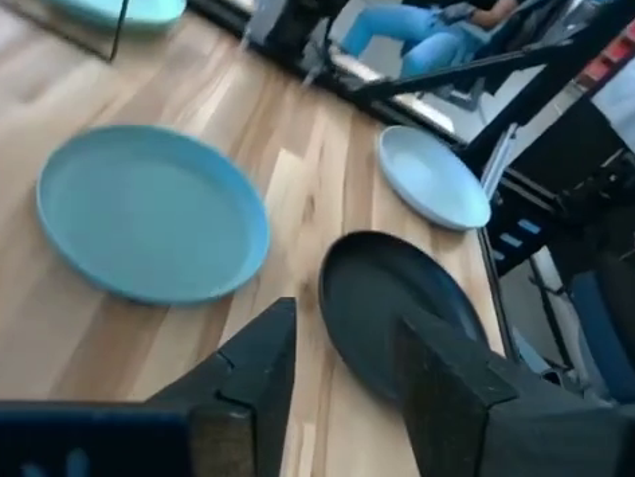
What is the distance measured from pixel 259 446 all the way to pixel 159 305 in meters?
0.285

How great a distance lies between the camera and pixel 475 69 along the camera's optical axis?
0.644 meters

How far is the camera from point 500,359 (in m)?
0.072

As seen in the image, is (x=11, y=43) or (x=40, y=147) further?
(x=11, y=43)

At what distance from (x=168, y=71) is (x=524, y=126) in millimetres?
547

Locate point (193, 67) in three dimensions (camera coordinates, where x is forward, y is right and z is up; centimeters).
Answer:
(53.9, -15.4, 21.3)

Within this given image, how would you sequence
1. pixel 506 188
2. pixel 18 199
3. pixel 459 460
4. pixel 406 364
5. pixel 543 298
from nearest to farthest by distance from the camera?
1. pixel 459 460
2. pixel 406 364
3. pixel 18 199
4. pixel 506 188
5. pixel 543 298

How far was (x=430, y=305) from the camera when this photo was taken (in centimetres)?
47.4

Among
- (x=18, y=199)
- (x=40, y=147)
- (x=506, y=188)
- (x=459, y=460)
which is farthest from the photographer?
(x=506, y=188)

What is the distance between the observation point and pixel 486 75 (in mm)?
657

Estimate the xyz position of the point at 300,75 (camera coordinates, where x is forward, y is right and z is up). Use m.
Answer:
(0.664, -0.027, 0.248)

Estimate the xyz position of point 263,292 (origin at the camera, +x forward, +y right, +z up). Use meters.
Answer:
(0.376, -0.047, -0.047)

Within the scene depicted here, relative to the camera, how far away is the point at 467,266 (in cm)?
57.2

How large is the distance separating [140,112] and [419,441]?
443mm

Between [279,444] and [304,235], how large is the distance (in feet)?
1.219

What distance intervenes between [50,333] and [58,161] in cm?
14.4

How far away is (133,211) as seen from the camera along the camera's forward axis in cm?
35.9

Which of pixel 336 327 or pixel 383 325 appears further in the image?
pixel 383 325

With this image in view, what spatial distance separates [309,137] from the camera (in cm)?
57.3

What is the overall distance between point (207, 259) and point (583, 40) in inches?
23.90

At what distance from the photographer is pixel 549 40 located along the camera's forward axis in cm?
63.7

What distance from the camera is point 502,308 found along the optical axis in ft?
1.815
